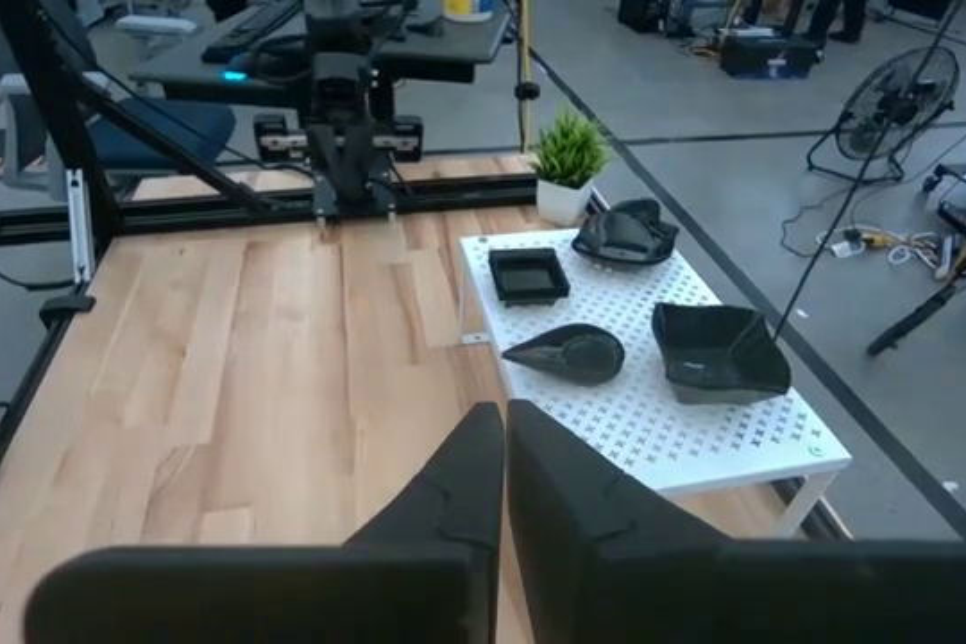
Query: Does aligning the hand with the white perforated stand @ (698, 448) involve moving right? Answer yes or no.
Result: yes
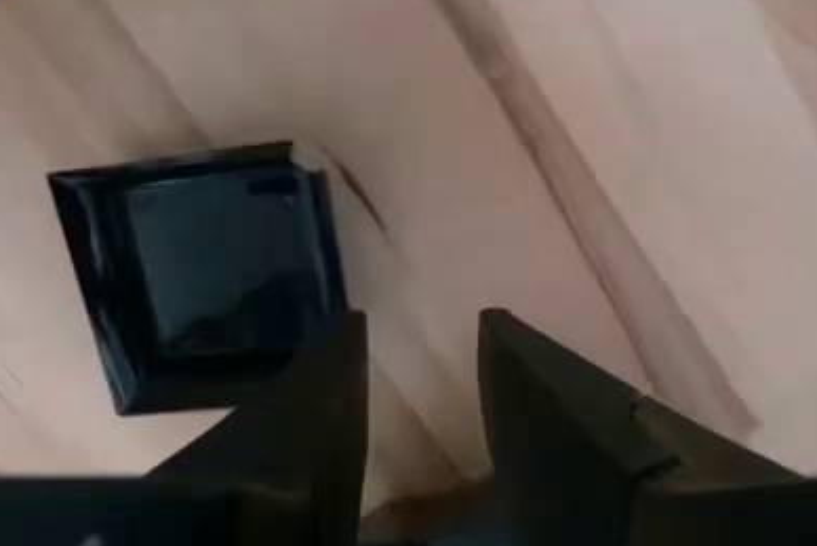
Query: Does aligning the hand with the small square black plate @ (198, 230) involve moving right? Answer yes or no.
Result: no
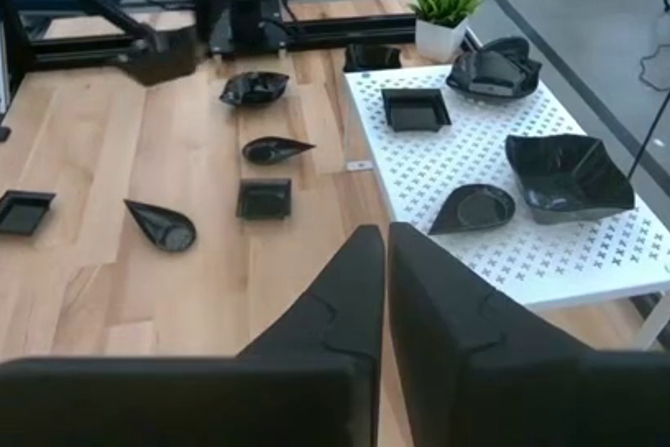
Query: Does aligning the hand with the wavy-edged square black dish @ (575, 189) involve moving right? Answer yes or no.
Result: yes
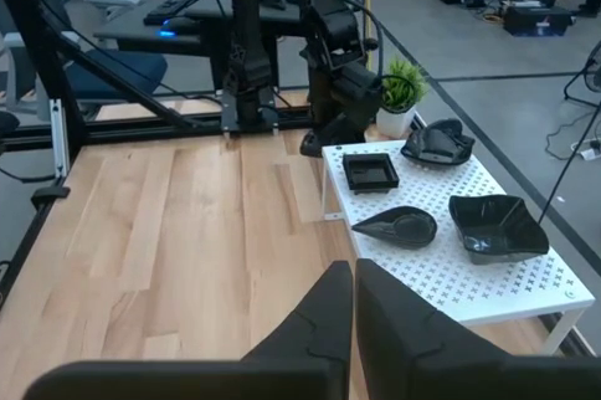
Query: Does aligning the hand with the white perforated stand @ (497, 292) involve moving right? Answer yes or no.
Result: yes
